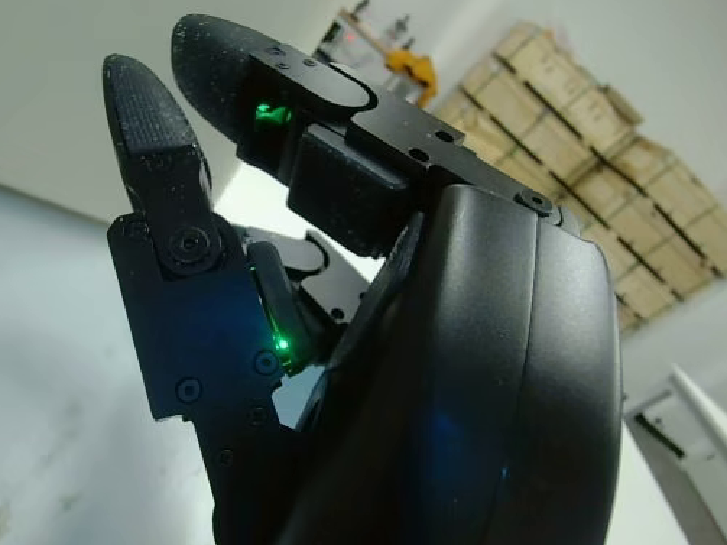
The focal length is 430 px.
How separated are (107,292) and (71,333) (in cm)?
2.5

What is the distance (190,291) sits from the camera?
0.236ft

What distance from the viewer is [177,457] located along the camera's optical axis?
0.150 m

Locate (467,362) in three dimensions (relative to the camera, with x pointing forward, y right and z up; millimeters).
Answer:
(58, 13, -12)

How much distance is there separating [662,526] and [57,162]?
1.896 feet

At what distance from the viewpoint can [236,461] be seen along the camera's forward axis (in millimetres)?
69

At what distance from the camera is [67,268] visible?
0.166m

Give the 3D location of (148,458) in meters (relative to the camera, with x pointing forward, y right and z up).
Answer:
(0.142, -0.075, -0.066)

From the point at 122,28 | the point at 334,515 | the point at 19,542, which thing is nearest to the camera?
the point at 334,515

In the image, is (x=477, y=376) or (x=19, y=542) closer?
(x=477, y=376)

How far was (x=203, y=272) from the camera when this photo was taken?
0.238ft

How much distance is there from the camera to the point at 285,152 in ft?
0.329

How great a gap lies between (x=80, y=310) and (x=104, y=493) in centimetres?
7.1

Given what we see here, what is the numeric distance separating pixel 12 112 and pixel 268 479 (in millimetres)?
171

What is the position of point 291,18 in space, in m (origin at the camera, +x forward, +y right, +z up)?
(0.164, -0.027, 0.096)

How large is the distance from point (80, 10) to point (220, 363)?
14.5cm

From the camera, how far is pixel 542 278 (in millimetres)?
72

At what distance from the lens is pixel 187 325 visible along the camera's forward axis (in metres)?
0.071

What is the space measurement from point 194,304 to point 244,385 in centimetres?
1.6

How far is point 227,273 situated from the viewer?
7.4 centimetres

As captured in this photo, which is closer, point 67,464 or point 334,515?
point 334,515

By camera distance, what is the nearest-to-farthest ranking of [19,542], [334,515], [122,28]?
[334,515] → [19,542] → [122,28]
